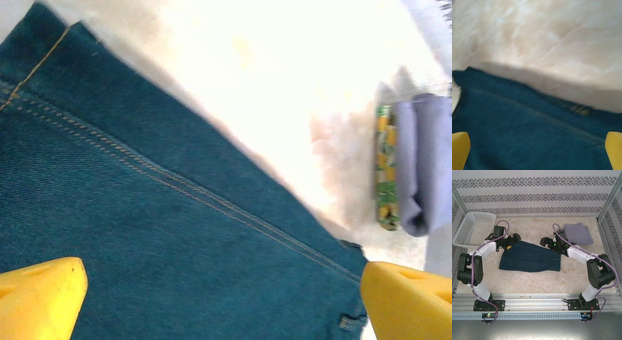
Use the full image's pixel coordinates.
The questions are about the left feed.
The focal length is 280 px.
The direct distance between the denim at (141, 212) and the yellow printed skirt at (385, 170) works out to 14.4 in.
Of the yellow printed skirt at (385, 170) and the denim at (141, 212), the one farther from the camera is the yellow printed skirt.
